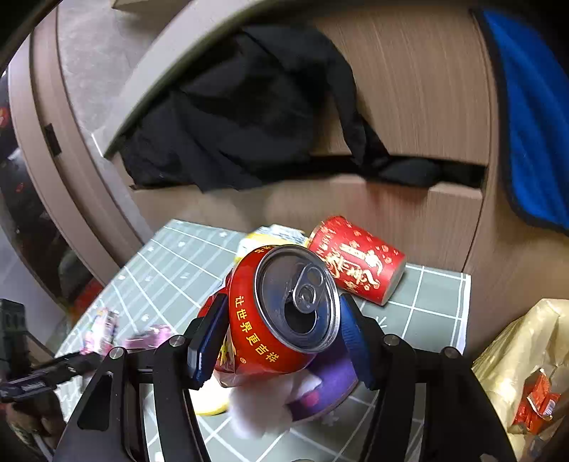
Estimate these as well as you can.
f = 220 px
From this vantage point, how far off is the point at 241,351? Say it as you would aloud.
four inches
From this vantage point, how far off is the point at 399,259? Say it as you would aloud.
seven inches
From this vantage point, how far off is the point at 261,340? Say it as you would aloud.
four inches
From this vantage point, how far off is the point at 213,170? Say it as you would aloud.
ten inches
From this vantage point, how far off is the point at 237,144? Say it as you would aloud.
nine inches
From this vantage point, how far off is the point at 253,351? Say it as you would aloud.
four inches
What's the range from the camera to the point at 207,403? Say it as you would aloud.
six inches
